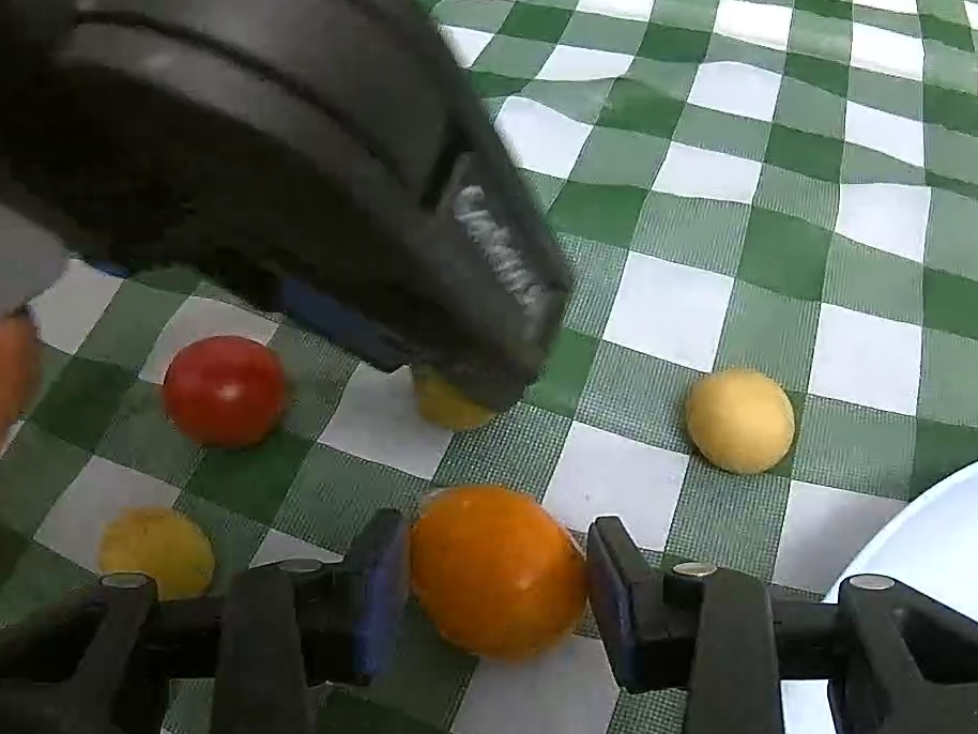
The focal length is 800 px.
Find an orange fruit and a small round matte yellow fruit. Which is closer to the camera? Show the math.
Orange fruit: pixel (497, 571), depth ≈ 13.1 cm
Small round matte yellow fruit: pixel (740, 422), depth ≈ 19.3 cm
Depths: 13.1 < 19.3
Closer: orange fruit
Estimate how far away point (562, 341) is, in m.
0.227
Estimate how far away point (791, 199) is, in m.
0.251
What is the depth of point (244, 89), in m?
0.062
